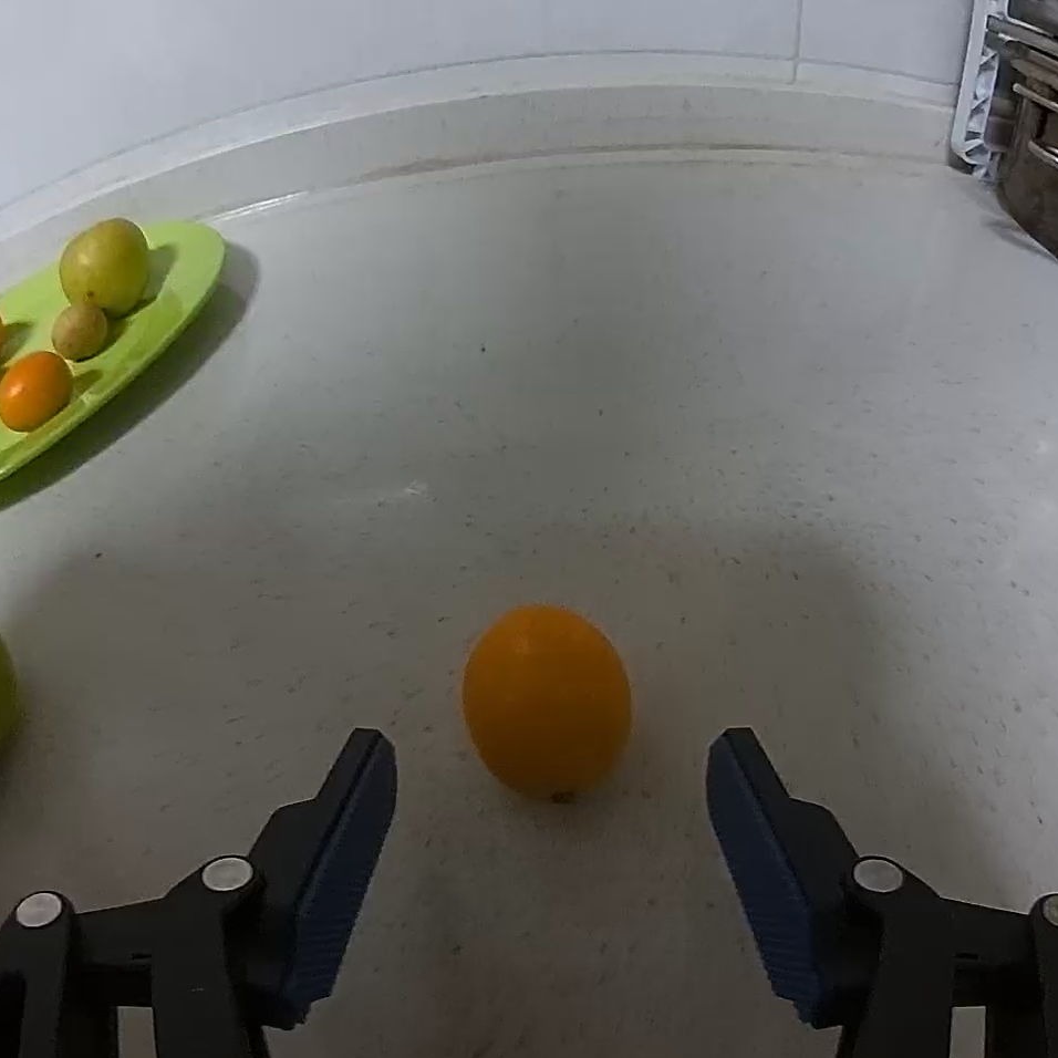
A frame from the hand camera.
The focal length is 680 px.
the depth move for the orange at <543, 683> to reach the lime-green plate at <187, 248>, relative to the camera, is farther
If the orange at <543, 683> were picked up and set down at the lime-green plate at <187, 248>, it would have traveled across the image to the left.
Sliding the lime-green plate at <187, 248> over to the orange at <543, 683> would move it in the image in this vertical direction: down.
